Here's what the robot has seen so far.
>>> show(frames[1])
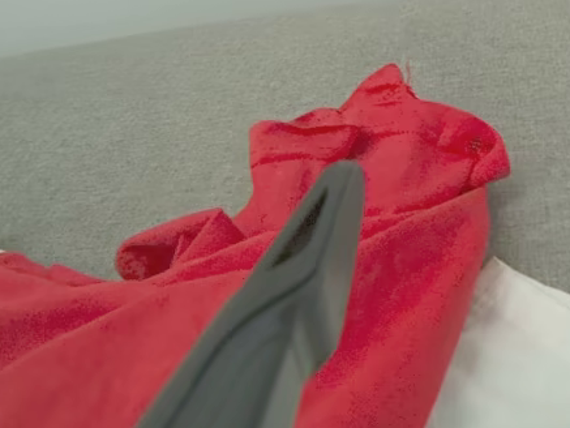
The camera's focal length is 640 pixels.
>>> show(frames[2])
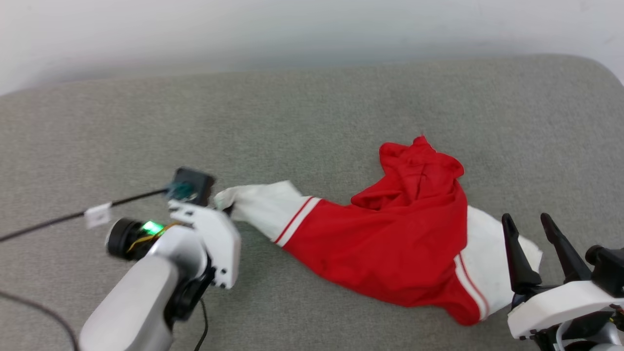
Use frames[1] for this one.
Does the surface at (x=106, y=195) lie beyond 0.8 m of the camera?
no
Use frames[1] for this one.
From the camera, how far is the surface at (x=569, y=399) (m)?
0.199 m
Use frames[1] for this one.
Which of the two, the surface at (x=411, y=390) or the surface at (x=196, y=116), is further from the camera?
the surface at (x=196, y=116)
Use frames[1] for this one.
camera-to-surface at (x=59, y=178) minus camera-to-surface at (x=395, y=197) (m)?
0.141 m
